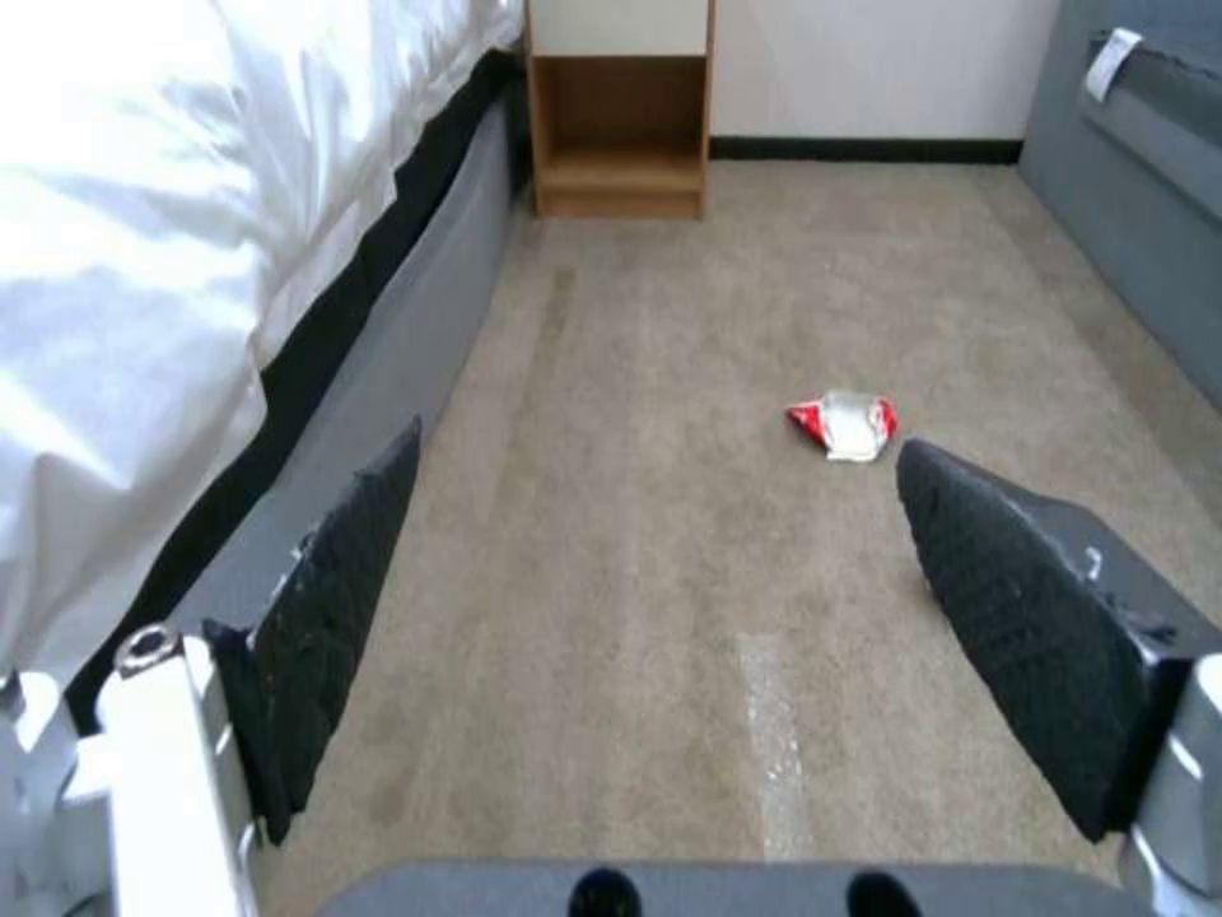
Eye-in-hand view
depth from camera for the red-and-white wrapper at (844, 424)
94.6 cm

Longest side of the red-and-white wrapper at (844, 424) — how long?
14.8 cm

